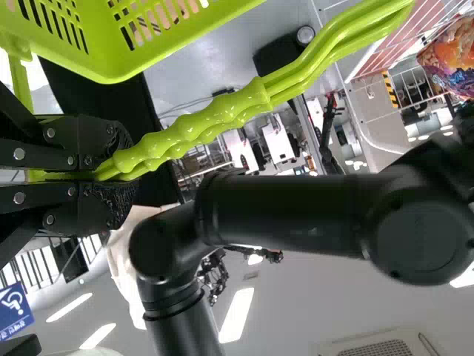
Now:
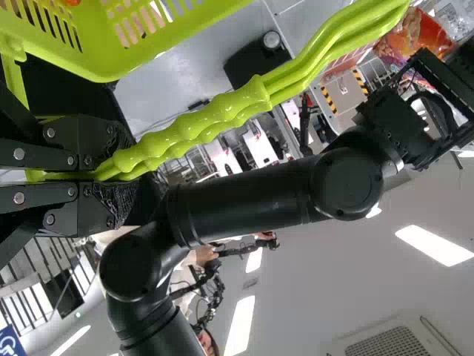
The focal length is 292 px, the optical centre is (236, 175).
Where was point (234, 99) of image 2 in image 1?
moved
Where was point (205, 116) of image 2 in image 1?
moved
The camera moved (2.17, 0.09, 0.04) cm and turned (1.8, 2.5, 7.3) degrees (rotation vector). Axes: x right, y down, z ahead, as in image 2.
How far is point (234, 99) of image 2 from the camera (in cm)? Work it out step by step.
Same point in image 1: it moved, so can't triangulate
Estimated depth ≈ 17.0 cm
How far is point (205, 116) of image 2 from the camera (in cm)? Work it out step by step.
Same point in image 1: it moved, so can't triangulate
Estimated depth ≈ 16.9 cm
